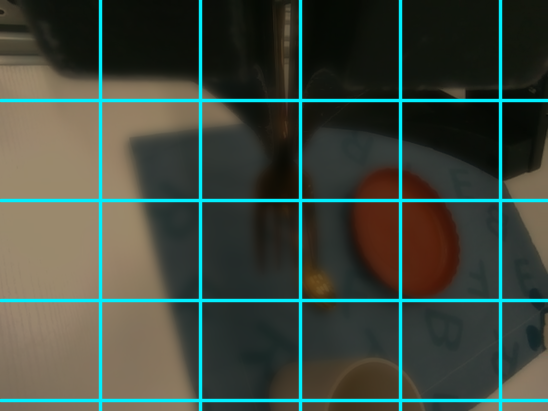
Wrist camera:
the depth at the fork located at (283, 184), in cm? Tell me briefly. 13.5 cm, roughly.
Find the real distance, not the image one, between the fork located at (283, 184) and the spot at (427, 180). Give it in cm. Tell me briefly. That's roughly 43.4 cm.
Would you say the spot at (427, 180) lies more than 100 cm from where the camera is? No.
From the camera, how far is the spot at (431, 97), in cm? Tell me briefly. About 19.3 cm from the camera.
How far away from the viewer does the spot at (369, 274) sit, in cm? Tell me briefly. That's 40.7 cm.
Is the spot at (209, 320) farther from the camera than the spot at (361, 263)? No.
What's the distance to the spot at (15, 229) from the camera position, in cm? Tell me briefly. It's about 28.8 cm away.
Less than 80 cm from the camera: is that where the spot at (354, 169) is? Yes.
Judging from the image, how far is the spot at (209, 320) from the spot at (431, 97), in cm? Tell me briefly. About 26.6 cm, straight-line.
